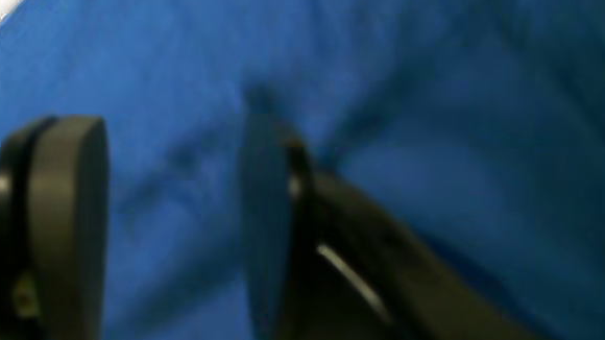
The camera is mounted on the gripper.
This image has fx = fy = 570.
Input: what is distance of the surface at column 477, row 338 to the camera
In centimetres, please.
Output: That's 6.6 centimetres.
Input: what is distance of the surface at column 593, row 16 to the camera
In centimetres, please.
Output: That's 16.9 centimetres.
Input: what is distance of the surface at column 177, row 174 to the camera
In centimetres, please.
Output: That's 24.0 centimetres.
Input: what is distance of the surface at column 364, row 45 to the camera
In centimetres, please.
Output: That's 20.8 centimetres.
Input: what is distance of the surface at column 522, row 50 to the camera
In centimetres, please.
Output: That's 17.7 centimetres.
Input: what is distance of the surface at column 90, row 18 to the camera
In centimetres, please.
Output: That's 33.3 centimetres.
